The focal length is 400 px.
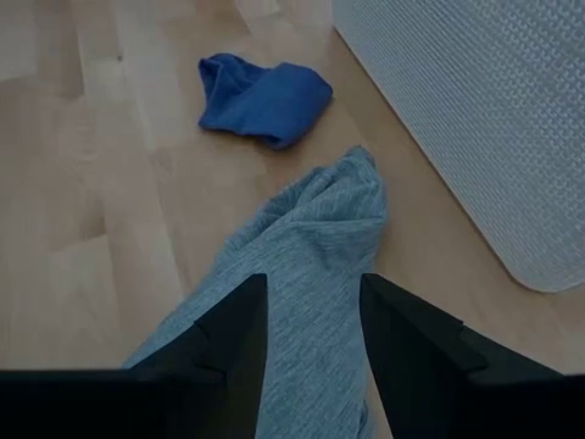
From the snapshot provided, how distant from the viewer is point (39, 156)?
1.081 feet

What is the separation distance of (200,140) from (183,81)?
8.3 centimetres

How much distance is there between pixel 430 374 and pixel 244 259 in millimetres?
151

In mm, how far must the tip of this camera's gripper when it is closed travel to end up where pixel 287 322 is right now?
97

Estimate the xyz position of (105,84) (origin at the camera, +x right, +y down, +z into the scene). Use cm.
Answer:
(-18.4, -13.2, 37.8)

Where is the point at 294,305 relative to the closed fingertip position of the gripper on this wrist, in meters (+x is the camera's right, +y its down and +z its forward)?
(-0.005, 0.026, 0.098)

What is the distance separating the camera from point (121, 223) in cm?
29.5

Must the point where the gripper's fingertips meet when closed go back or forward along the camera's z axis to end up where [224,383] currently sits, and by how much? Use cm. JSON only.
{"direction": "back", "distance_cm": 5.3}

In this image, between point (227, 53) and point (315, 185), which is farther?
point (227, 53)

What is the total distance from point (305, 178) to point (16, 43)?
369 millimetres

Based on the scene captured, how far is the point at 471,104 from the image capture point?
259 mm

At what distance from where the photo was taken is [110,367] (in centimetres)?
24.0

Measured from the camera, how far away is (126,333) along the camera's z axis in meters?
0.251

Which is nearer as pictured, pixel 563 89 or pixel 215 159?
pixel 563 89

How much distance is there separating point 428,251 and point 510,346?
0.077 meters

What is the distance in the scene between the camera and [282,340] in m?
0.194

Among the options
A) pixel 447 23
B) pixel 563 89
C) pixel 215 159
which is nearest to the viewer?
pixel 563 89

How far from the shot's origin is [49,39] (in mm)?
418

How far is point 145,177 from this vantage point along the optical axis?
0.318 m

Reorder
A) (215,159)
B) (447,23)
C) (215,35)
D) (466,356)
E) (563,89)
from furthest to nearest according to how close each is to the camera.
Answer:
1. (215,35)
2. (215,159)
3. (447,23)
4. (563,89)
5. (466,356)

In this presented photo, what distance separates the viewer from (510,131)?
23.4 centimetres

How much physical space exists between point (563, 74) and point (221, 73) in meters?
0.267

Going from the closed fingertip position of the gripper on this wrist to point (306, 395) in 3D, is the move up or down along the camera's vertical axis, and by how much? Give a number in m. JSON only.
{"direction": "down", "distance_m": 0.064}

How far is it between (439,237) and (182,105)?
0.251m

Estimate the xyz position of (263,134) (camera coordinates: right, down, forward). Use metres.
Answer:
(-0.024, -0.070, 0.328)

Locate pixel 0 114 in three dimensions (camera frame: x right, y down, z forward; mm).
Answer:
(-274, -99, 356)
